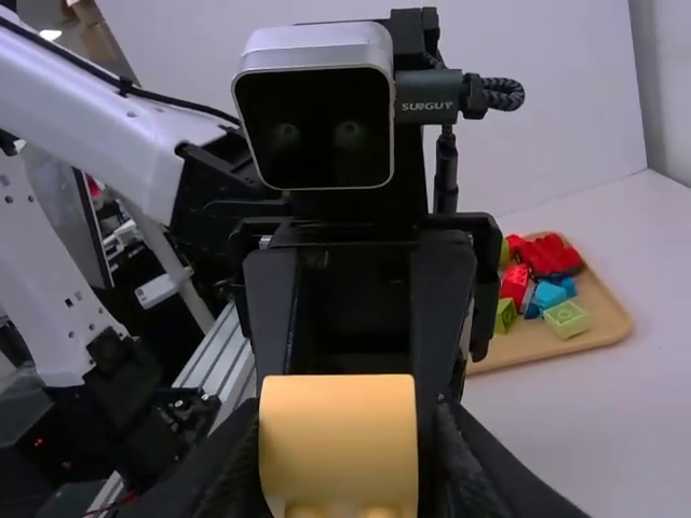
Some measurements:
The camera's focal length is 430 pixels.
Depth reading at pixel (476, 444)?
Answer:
I'd say 6.9 cm.
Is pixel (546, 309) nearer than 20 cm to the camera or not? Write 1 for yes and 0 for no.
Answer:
0
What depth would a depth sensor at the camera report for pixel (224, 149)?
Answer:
It's 24.4 cm away.
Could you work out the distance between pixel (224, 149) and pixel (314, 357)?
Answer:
Straight line: 14.6 cm.
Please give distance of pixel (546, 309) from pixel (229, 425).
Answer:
About 46.7 cm.
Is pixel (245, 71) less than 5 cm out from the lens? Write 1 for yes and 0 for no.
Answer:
0
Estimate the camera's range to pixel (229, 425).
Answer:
Maybe 7.6 cm.
